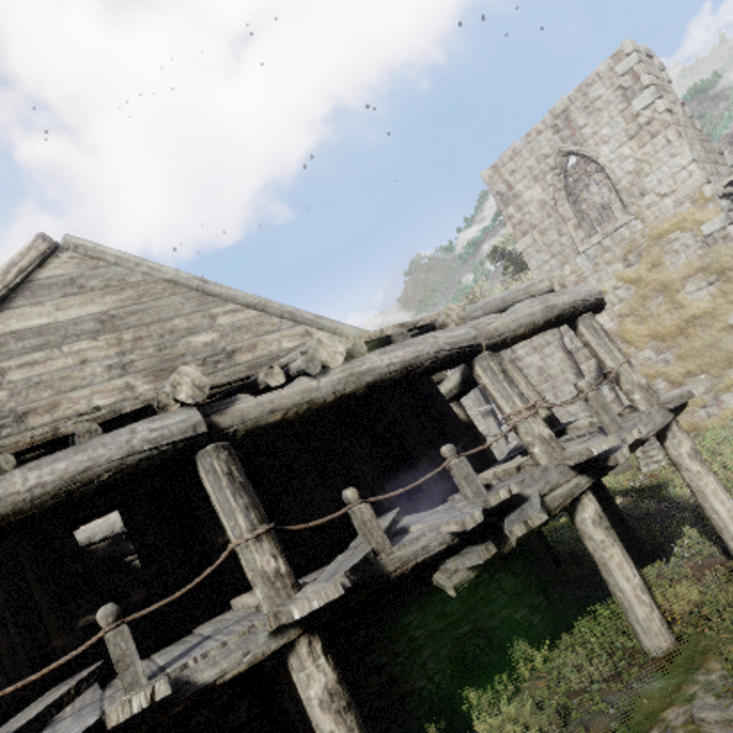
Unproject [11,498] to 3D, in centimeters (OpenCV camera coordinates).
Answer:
(-317, 120, 513)

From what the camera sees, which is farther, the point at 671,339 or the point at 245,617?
the point at 671,339

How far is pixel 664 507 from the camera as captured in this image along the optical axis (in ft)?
42.5

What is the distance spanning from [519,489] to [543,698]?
10.2 feet

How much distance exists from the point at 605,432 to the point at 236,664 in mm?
6539

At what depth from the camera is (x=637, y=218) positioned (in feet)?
58.1

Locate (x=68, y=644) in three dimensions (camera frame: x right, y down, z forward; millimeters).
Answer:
(-3459, 3259, 6524)

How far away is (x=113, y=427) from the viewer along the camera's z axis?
256 inches

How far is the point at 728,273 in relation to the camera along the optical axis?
53.1 feet

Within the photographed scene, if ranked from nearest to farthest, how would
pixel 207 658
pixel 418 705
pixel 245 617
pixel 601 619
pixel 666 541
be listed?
1. pixel 207 658
2. pixel 245 617
3. pixel 418 705
4. pixel 601 619
5. pixel 666 541

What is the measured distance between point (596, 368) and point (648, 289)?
10.3 ft

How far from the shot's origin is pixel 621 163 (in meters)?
17.8

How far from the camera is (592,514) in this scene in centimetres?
744

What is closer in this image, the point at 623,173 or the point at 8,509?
the point at 8,509

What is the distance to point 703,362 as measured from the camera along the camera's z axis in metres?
17.1

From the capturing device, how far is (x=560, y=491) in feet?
24.0

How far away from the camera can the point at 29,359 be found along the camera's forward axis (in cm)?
812

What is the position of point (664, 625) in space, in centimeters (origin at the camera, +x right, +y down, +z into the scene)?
(389, 338, 708)

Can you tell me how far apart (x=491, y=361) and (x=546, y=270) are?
1338 centimetres

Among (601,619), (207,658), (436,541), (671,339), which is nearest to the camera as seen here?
(207,658)

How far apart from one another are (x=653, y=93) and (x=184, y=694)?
741 inches

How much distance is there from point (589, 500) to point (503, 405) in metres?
1.71

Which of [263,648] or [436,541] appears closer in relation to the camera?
[263,648]
